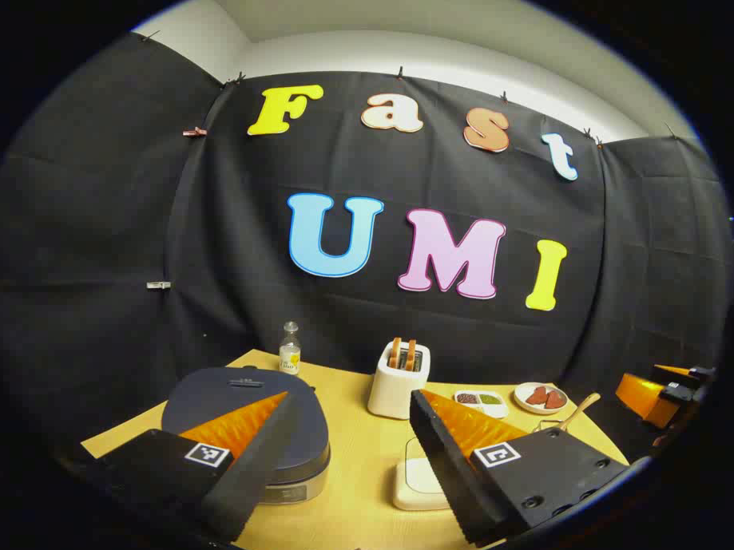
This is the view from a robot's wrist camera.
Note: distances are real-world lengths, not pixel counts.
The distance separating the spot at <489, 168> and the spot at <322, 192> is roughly 600 millimeters.
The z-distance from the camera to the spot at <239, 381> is 364 millimeters.
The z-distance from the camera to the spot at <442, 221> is 806 millimeters.
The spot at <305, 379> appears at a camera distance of 694 millimeters.
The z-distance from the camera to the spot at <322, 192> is 850 millimeters.
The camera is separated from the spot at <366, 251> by 845 millimeters.
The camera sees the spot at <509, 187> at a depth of 730 millimeters.
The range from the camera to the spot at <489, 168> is 740 millimeters.
